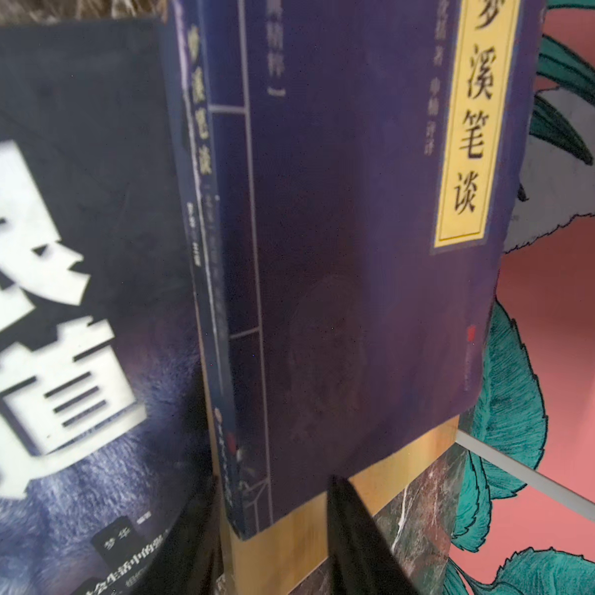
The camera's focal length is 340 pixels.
Which side of the navy blue book seen at (349, 131), right or left as the camera sees it, would you poke so that it slides closer to the yellow label seen at (468, 145)? Answer: left
On the horizontal interval spanning the centers of the navy blue book seen at (349, 131) and the yellow label seen at (468, 145), which end, left or right, is the navy blue book seen at (349, 131) at? Answer: left
